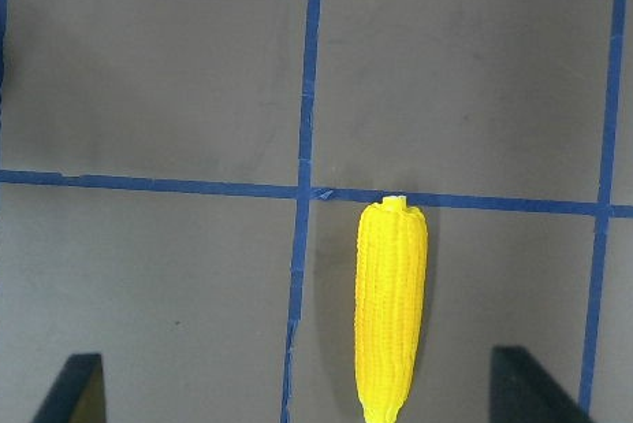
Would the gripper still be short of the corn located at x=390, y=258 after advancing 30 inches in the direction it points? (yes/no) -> No
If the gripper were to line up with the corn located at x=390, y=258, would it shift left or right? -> right
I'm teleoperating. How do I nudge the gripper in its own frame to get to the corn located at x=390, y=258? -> Right 3.5 inches, down 2.3 inches, forward 11.4 inches
